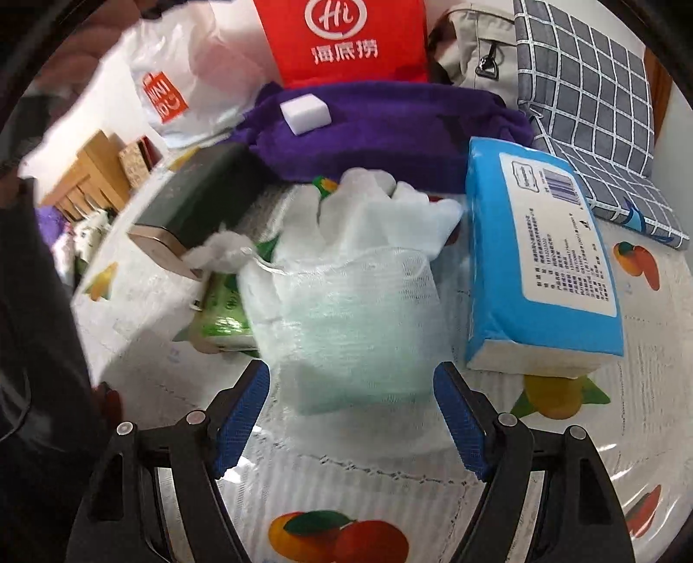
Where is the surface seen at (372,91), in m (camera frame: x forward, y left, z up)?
(0.302, -0.029, 0.292)

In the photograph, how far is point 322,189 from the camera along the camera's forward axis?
203 mm

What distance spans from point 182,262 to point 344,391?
0.532 feet

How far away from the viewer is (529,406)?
0.407ft

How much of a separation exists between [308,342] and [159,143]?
85.0 centimetres

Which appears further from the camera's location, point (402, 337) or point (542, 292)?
point (402, 337)

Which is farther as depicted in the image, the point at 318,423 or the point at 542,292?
the point at 318,423

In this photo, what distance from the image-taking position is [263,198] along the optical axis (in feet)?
0.806

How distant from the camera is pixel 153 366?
17.5cm

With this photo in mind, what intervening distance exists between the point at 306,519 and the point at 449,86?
1.566ft

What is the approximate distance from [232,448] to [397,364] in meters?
0.086

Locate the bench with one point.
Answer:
[628,390]

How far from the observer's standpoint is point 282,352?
134 mm

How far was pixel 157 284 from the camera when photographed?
0.719 ft

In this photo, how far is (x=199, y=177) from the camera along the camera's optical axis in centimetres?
18.2

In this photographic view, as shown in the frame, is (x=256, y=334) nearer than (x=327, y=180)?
Yes

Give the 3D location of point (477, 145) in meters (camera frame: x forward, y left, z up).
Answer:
(0.154, -0.089, 0.106)

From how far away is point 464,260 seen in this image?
0.587 ft
